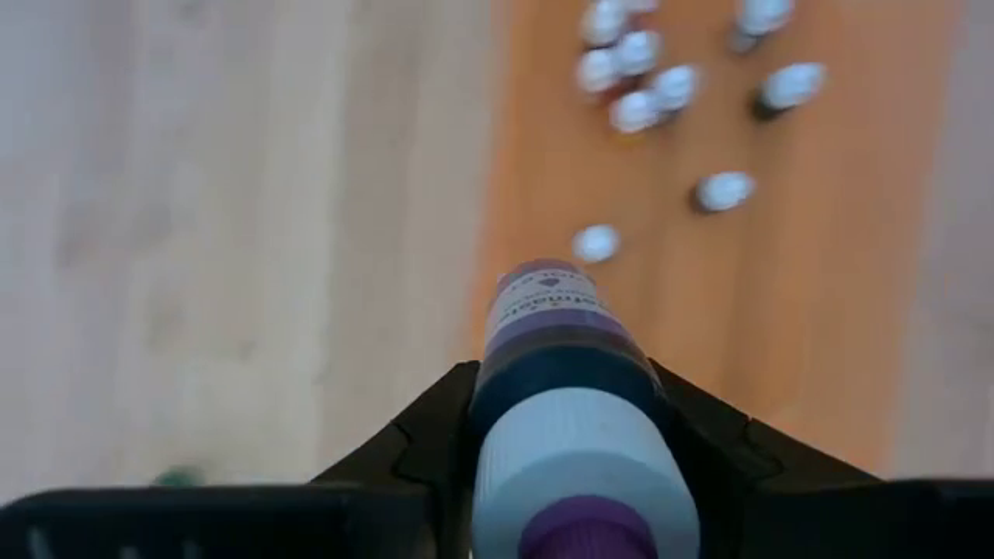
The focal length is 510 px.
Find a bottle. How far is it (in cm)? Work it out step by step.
Pixel: (795, 83)
Endpoints: (778, 70), (796, 106)
Apparent size = sqrt((796 - 778)**2 + (106 - 70)**2) = 40 px
Real size ~ 2.0 cm
Depth = focal length * real size / apparent size = 510 * 2.0 / 40 = 25.5 cm
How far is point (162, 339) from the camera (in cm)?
32.0
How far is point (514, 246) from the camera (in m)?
0.29
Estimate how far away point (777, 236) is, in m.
0.28
